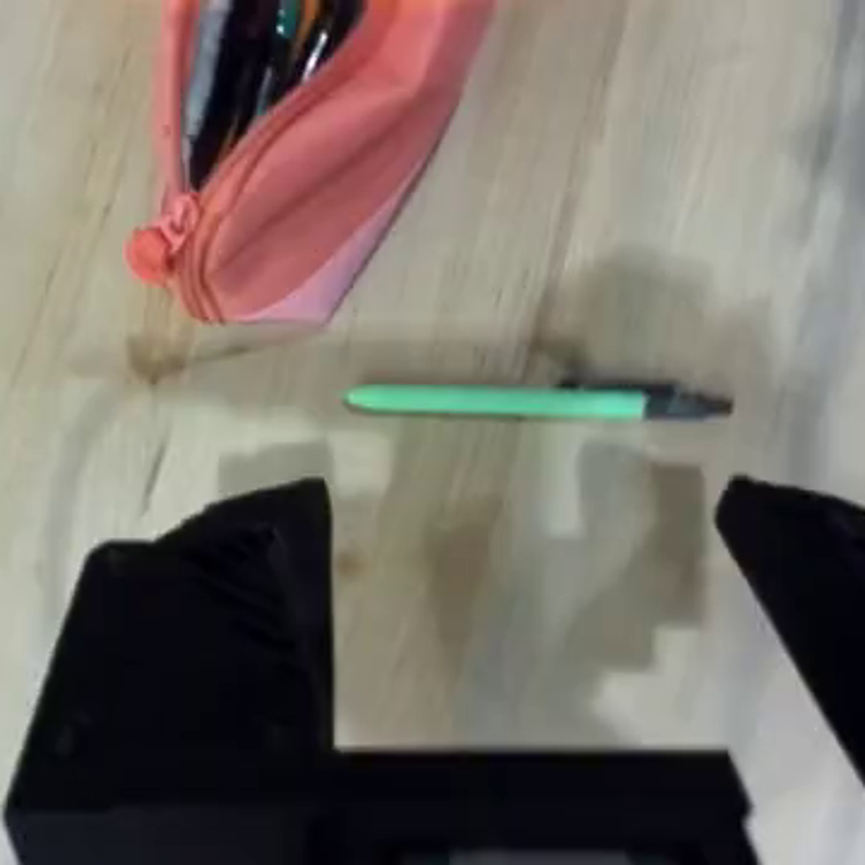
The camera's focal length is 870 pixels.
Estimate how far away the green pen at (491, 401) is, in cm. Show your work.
Actual span ≈ 14.5 cm
Opposite edges: (347, 401), (726, 401)
Apparent span = 726 - 347 = 379 px
Depth = focal length · actual span / apparent span = 870 · 14.5 / 379 = 33.3 cm
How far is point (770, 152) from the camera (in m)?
0.346
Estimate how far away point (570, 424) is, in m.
0.343
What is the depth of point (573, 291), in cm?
34.6
